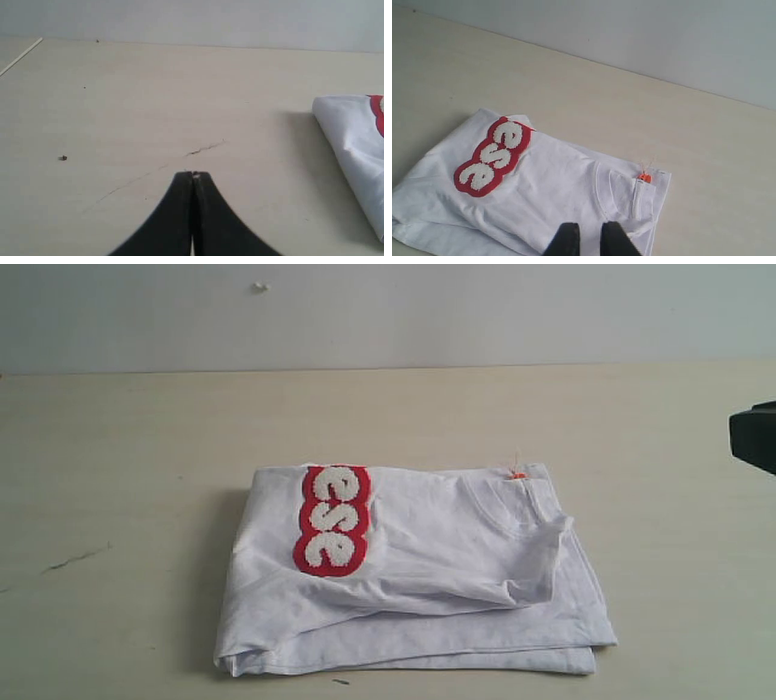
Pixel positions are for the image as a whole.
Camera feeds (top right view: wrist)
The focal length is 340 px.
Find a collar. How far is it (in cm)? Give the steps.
Location: (621, 194)
Edges: (595, 188), (652, 211)
Size in pixels = sqrt((652 - 595)^2 + (211 - 188)^2) = 61 px
Real size: about 7.8 cm
Depth = focal length * real size / size in pixels = 340 * 7.8 / 61 = 43.5 cm
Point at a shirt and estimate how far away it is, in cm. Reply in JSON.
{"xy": [554, 187], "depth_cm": 44.8}
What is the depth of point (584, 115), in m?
0.58
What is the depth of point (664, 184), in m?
0.47
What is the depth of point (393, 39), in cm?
74.3
